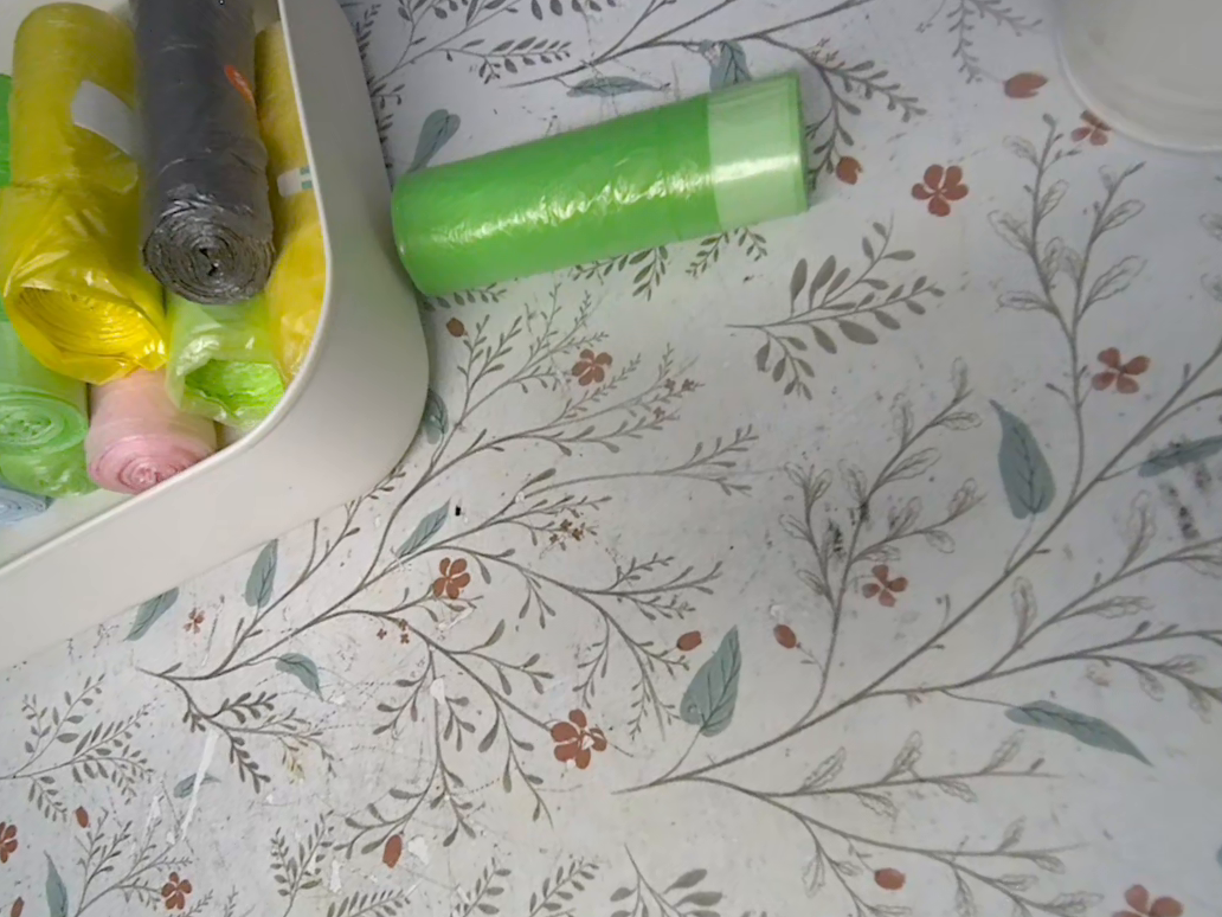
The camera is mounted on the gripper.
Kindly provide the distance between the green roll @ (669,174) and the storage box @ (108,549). 22.4 cm.
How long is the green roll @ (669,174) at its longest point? 14.4 cm.
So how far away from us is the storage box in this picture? 27.6 cm.
